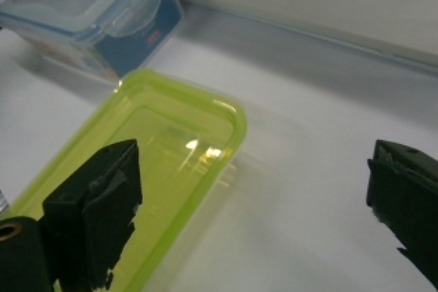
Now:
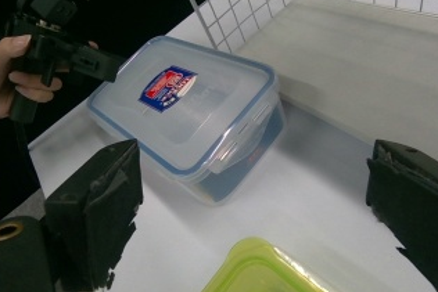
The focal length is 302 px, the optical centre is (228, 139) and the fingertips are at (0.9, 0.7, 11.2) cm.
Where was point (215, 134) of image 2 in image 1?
[109, 3]
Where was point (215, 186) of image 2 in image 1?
[115, 57]
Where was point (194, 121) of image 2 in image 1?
out of view
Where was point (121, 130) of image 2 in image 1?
[24, 20]
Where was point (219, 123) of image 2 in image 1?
out of view
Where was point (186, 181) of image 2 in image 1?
[82, 43]
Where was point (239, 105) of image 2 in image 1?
out of view
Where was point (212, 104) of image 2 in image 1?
out of view
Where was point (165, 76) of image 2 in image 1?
out of view
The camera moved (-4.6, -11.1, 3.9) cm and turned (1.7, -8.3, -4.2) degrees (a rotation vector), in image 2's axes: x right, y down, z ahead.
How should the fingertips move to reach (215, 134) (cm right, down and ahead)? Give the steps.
Match in image 1: (109, 3)
Lens distortion: small
Corrected for the turn = (109, 3) rotated by (-1.7, 8.3, 4.2) degrees = (167, 13)
Shift in y = 13 - 134 = -121 px
Pixels from centre = 13 - 139 = -126 px
Depth = (focal length × move down - pixels from centre × move ahead) / shift = (302 × (-11.1) - (-126) × 3.9) / (-121) = (-3352.2 - (-491.4)) / (-121) = -2860.8 / (-121) = 23.6 cm
Right of the camera = (x - centre x) × depth / focal length = (215 - 228) × 23.6 / 302 = -1.0 cm
Down from the camera = (y - centre y) × depth / focal length = (134 - 139) × 23.6 / 302 = -0.4 cm
Offset = (right, down, depth) - fingertips = (-1.0, -0.4, 23.6) - (0.9, 0.7, 11.2) = (-1.9, -1.1, 12.4) cm
Between the fingers? no
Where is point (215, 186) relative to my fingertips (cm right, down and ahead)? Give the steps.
Match in image 1: (115, 57)
Lens distortion: small
Corrected for the turn = (115, 57) rotated by (-1.7, 8.3, 4.2) degrees = (169, 64)
Shift in y = 64 - 186 = -122 px
Pixels from centre = 64 - 139 = -75 px
Depth = (focal length × move down - pixels from centre × move ahead) / shift = (302 × (-11.1) - (-75) × 3.9) / (-122) = (-3352.2 - (-292.5)) / (-122) = -3059.7 / (-122) = 25.1 cm
Right of the camera = (x - centre x) × depth / focal length = (215 - 228) × 25.1 / 302 = -1.1 cm
Down from the camera = (y - centre y) × depth / focal length = (186 - 139) × 25.1 / 302 = 3.9 cm
Offset = (right, down, depth) - fingertips = (-1.1, 3.9, 25.1) - (0.9, 0.7, 11.2) = (-2.0, 3.2, 13.9) cm
Between the fingers? no
